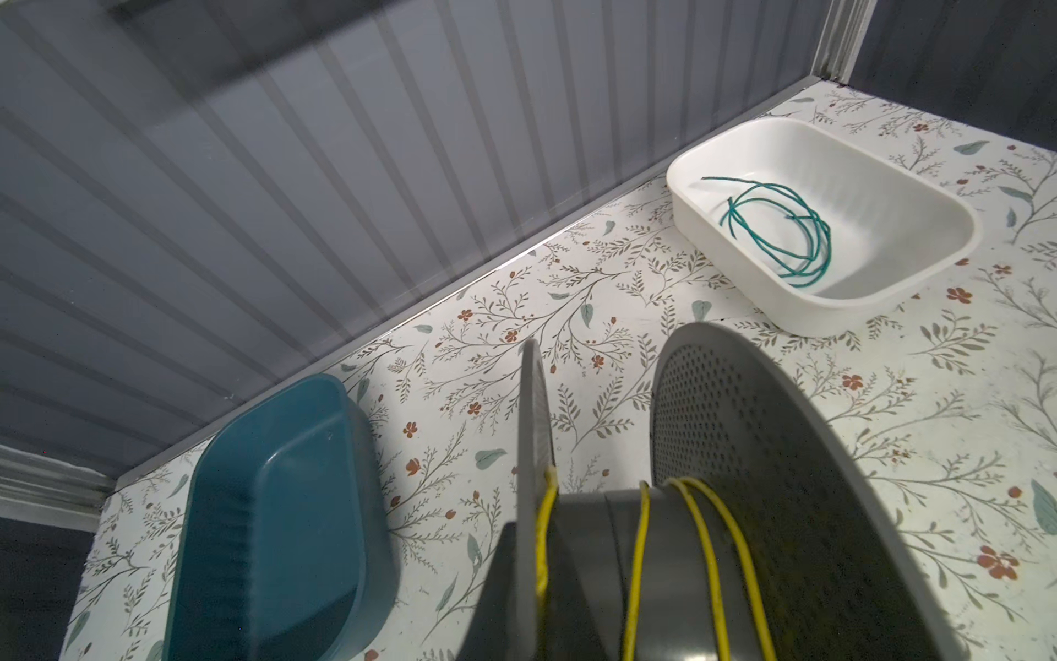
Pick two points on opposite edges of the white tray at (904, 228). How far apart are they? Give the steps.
Physical size ≈ 17.1 cm
Edge pixels: (740, 289), (873, 155)
Apparent size = √((873 - 740)² + (289 - 155)²) = 189 px
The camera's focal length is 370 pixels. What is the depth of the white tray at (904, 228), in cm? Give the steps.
Distance = focal length × physical size / apparent size = 370 × 17.1 / 189 = 33.5 cm
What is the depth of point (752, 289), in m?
0.351
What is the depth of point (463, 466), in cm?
36.2
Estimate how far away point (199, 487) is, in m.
0.354
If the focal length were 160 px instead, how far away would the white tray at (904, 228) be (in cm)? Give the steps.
Distance = focal length × physical size / apparent size = 160 × 17.1 / 189 = 14.5 cm
